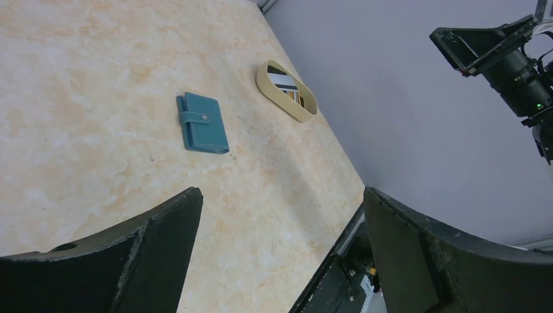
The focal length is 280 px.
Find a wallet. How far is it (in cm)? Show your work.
Pixel: (204, 134)
Edge pixels: (181, 127), (222, 119)
Size in pixels = √((222 − 181)² + (127 − 119)²) = 42 px
True size ≈ 7.5 cm
Distance = focal length × true size ÷ size in pixels = 280 × 7.5 ÷ 42 = 50.0 cm
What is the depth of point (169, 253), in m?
0.106
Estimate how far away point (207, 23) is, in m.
0.646
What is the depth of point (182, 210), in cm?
12.0
